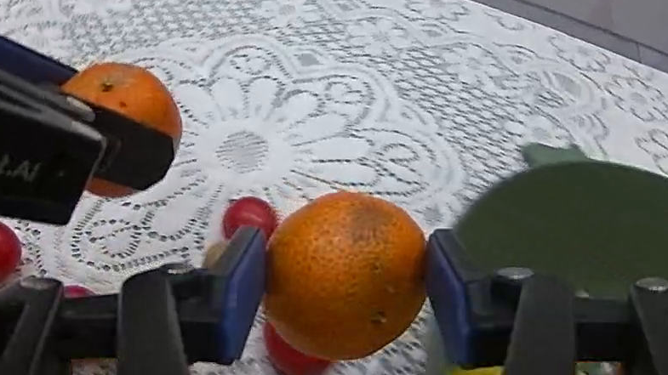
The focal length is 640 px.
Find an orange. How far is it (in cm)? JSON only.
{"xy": [345, 262], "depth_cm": 14.6}
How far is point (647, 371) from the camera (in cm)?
6.8
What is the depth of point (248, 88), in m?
0.417
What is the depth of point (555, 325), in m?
0.086
